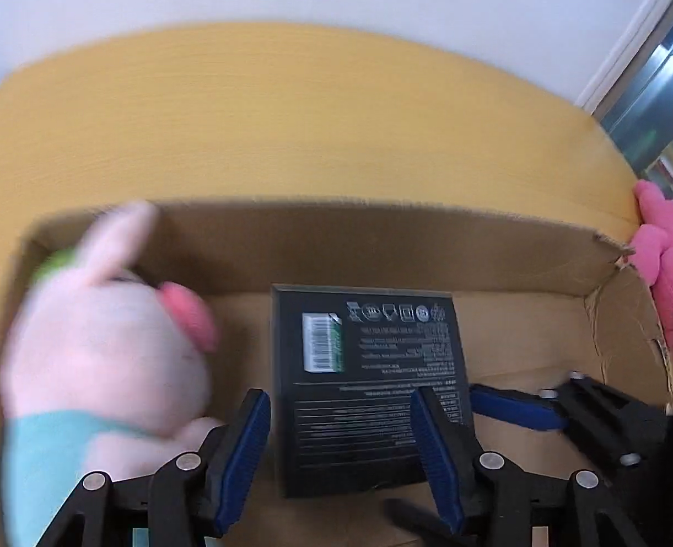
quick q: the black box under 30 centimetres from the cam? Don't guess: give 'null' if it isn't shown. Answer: Yes
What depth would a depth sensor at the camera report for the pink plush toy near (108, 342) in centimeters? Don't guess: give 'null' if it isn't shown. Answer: About 10.1 centimetres
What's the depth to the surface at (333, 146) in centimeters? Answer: About 31.3 centimetres
